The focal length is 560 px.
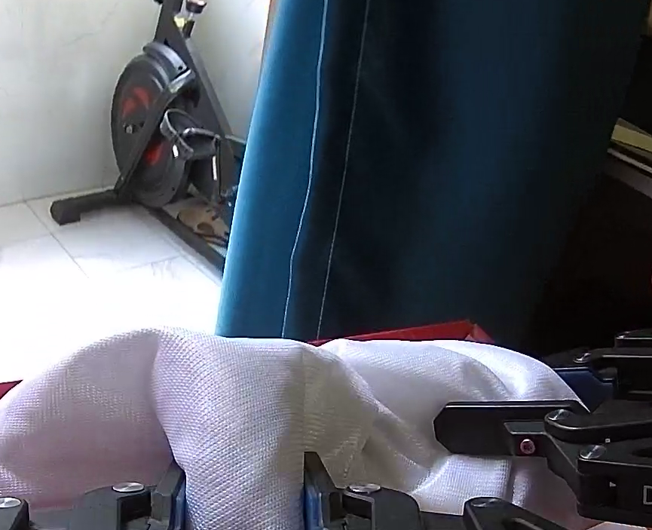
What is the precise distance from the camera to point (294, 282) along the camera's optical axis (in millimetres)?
416

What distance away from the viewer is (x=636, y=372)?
207 millimetres

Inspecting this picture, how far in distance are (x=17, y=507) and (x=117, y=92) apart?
1.817 meters

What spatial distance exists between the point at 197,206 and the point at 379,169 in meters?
1.373

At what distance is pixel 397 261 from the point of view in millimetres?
449

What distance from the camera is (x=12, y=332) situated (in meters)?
1.167

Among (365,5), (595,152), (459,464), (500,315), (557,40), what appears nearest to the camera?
(459,464)

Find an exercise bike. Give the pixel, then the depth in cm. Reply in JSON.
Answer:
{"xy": [169, 107], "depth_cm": 141.3}

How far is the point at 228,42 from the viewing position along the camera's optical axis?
5.012ft

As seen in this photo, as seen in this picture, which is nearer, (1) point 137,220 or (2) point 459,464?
(2) point 459,464

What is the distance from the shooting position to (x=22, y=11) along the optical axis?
4.783ft

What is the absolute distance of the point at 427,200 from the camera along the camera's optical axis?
0.425 meters

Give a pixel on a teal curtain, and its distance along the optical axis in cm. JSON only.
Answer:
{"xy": [442, 86], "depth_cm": 37.7}

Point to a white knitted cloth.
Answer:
(221,418)

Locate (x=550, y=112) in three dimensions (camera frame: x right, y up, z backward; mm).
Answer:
(170, 116, -391)

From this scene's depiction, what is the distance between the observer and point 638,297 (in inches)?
21.70

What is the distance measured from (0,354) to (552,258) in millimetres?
1127

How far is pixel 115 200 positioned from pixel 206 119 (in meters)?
0.520

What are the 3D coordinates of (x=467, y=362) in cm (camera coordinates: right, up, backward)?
(5.3, -3.5, -20.2)

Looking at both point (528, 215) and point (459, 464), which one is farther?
point (528, 215)
